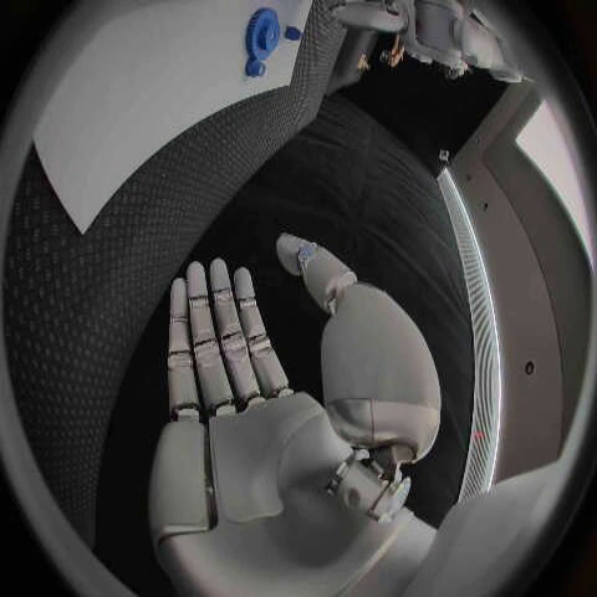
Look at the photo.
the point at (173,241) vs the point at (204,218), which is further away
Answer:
point at (204,218)
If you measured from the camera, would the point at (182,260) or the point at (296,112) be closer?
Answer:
point at (182,260)
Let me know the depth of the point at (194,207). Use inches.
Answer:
7.8
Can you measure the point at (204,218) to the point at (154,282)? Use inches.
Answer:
4.4
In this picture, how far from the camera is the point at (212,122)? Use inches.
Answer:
5.7
